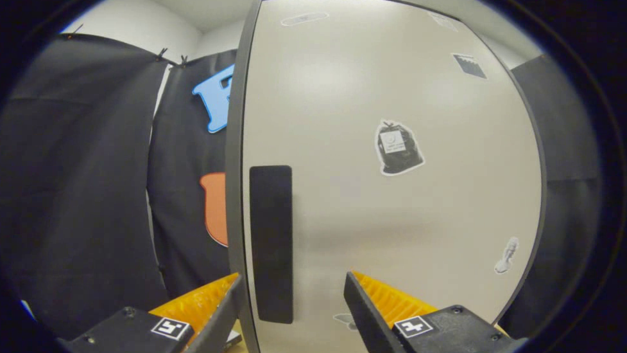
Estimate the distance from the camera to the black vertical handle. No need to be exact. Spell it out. Six inches.
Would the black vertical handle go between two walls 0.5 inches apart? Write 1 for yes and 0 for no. 0
